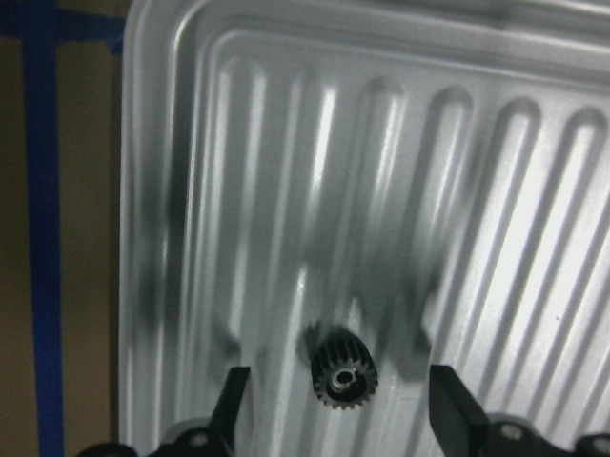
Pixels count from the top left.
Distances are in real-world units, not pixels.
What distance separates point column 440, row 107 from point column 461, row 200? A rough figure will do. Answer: about 3 cm
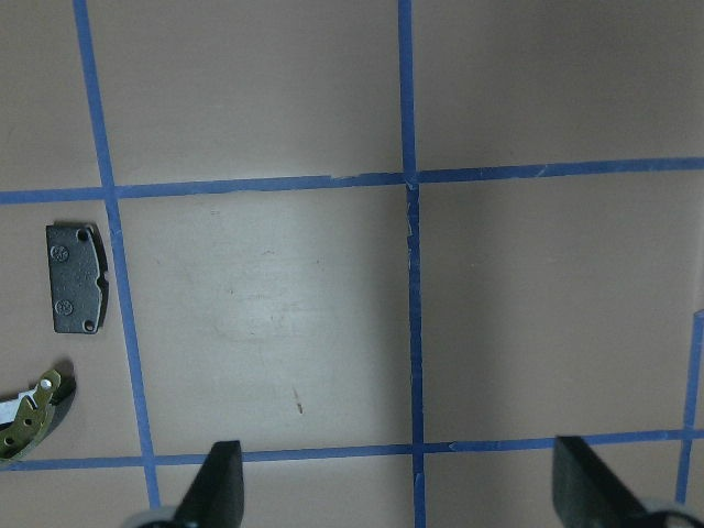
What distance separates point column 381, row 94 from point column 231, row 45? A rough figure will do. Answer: about 12 cm
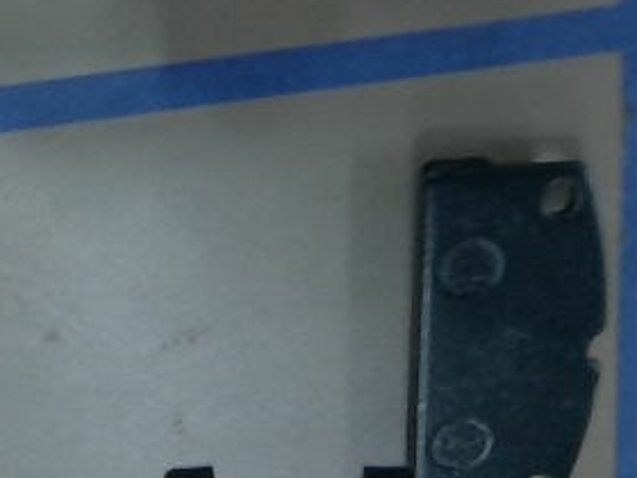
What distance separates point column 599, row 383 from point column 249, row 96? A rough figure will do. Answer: about 11 cm
